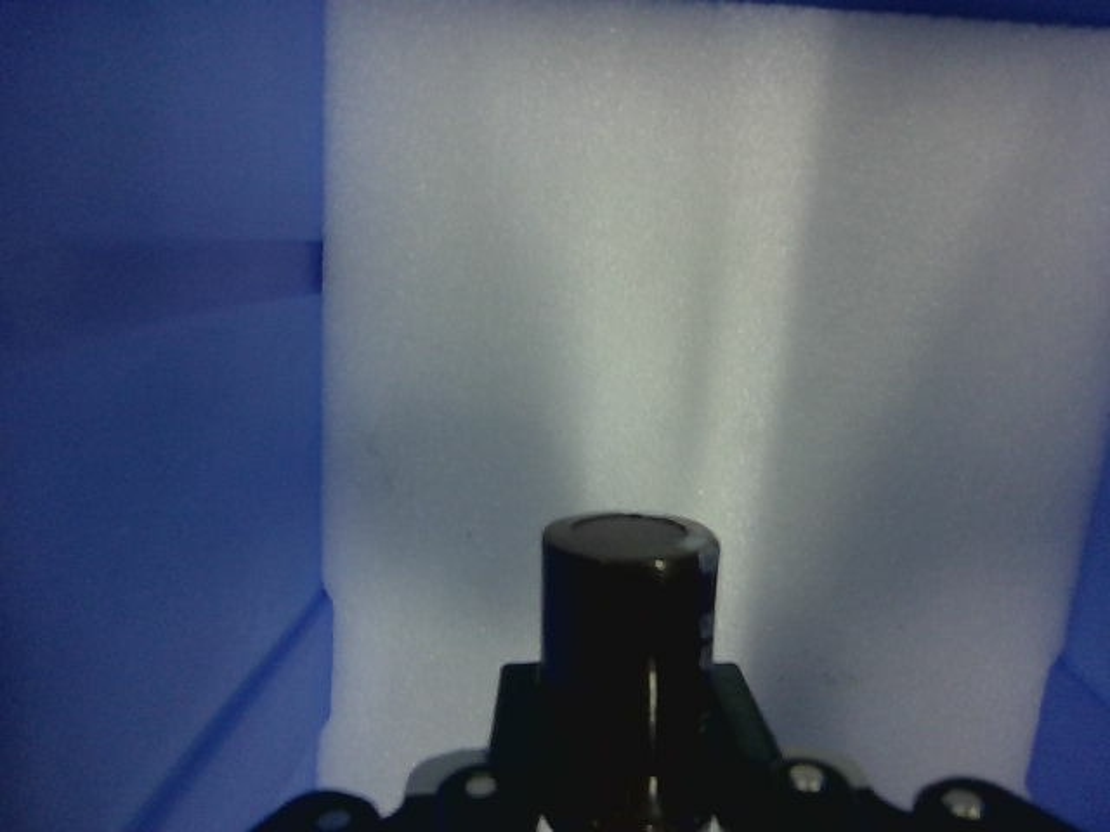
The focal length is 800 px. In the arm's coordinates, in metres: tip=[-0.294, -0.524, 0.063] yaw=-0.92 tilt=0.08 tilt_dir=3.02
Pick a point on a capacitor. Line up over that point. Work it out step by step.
Capacitor: pixel (628, 659)
Spot straight below the gripper: (616, 605)
Offset right in the picture ≈ 0.001 m
Offset up in the picture ≈ 0.028 m (measured in the arm's xy plane; from this camera angle, the point appears below the landing spot)
Picture right, in the arm's axes = (cos(yaw), sin(yaw)) = (cos(-0.92), sin(-0.92)) = (0.606, -0.796)
Picture up, in the arm's axes = (-sin(yaw), cos(yaw)) = (0.796, 0.606)
Move = offset right * picture right + offset up * picture up = 0.001 * (0.606, -0.796) + 0.028 * (0.796, 0.606) = (0.023, 0.016) m
Target = tip + move = (-0.294, -0.524) + (0.023, 0.016) = (-0.271, -0.508) m
Length of the move = sqrt(0.023^2 + 0.016^2) = 0.028 m
Lined up already (within 0.02 m)? 0.028 >= 0.02, so no
